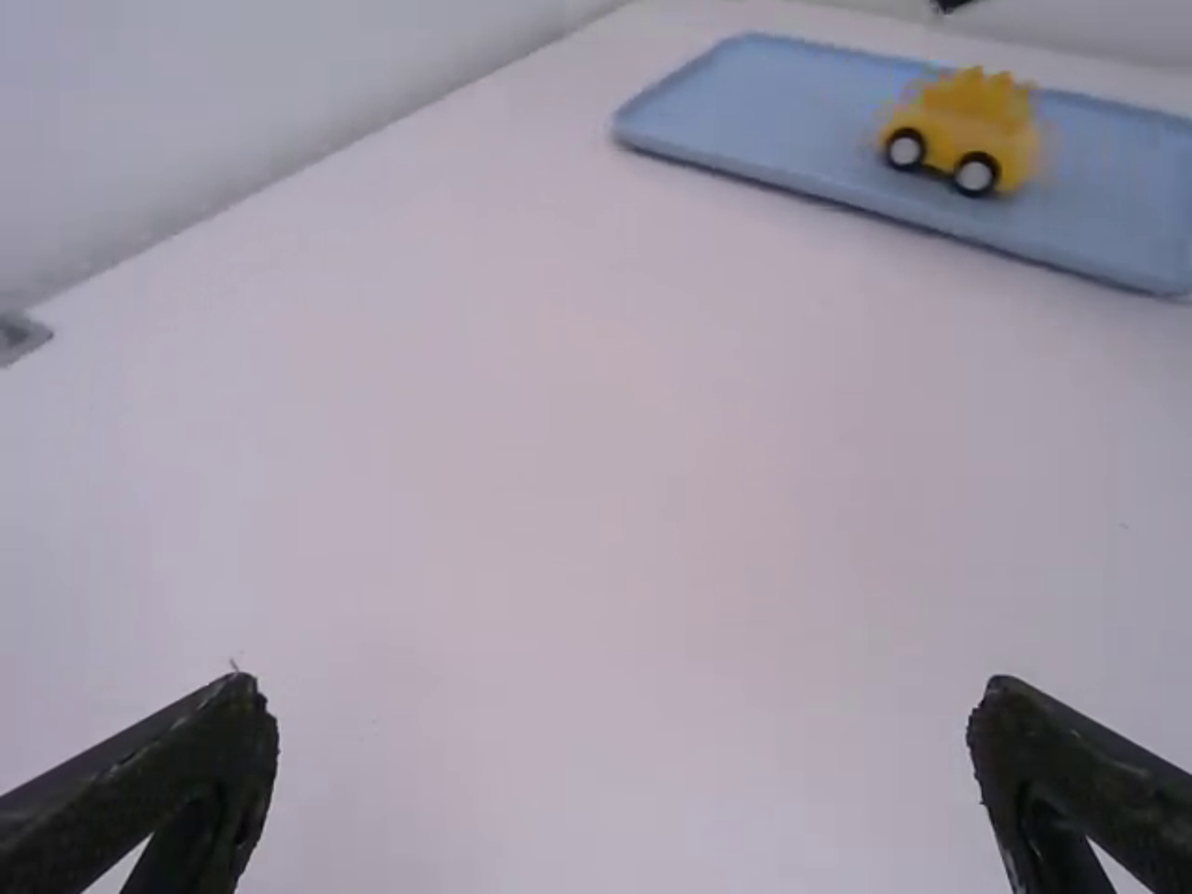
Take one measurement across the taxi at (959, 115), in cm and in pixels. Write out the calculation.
Real span: about 7.4 cm
Edges: (959, 71), (959, 189)
Span in pixels = 189 - 71 = 118 px
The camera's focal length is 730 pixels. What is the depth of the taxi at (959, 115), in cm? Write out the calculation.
Distance = focal length * real span / span in pixels = 730 * 7.4 / 118 = 45.8 cm
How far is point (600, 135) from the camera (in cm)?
51.1
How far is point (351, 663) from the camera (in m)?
0.231
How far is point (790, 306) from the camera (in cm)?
37.5
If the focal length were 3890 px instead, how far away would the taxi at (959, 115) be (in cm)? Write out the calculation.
Distance = focal length * real span / span in pixels = 3890 * 7.4 / 118 = 243.9 cm
